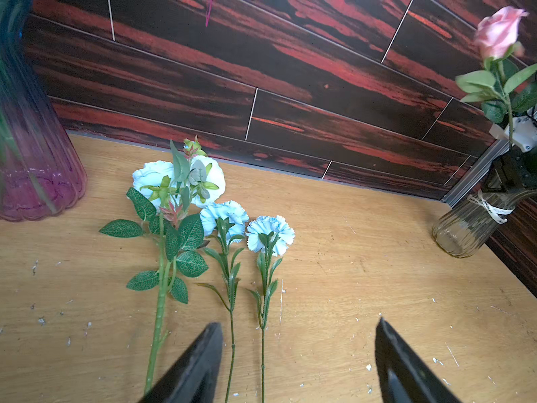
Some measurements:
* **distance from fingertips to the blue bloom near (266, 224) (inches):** 9.6
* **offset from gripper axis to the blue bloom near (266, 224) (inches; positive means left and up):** (+1.6, -3.5)
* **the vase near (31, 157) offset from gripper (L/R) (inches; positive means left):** +11.0
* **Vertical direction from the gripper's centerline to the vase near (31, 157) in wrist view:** up
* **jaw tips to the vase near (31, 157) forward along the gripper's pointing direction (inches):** 6.9
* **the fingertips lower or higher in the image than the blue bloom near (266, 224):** lower
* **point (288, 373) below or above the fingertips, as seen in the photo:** below
